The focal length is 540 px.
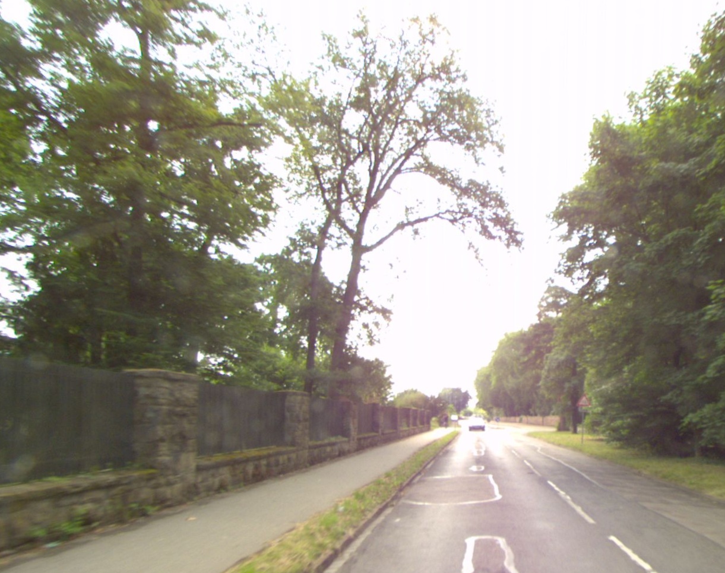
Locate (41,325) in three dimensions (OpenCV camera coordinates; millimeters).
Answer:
(-7050, 1050, 14084)

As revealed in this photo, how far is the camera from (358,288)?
31.4 metres

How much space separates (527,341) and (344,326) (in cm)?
3361

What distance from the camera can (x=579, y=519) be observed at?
26.2 ft

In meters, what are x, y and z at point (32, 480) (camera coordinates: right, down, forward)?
(-3.54, 2.17, 6.45)

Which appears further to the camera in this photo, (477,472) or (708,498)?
(477,472)

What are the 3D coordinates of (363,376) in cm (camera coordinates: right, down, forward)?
(19, 484, 2977)

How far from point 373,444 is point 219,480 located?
14.3m

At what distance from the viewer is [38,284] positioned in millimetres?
13790

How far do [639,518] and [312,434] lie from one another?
33.6 feet

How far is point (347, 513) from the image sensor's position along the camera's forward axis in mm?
8193

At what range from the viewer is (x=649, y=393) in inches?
756

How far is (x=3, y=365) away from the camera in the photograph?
1357 centimetres

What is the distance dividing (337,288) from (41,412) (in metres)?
23.7

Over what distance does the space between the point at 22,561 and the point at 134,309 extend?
8.82 metres

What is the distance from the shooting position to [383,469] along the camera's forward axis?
1563 centimetres

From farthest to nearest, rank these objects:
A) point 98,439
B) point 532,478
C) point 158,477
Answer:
1. point 532,478
2. point 158,477
3. point 98,439

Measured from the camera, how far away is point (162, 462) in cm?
825

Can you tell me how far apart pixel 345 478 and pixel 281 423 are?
2.10 m

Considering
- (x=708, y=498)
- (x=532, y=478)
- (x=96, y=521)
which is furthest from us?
(x=532, y=478)

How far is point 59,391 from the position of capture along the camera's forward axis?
6.98 metres

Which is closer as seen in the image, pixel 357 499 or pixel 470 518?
pixel 470 518

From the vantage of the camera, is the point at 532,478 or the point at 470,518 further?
the point at 532,478
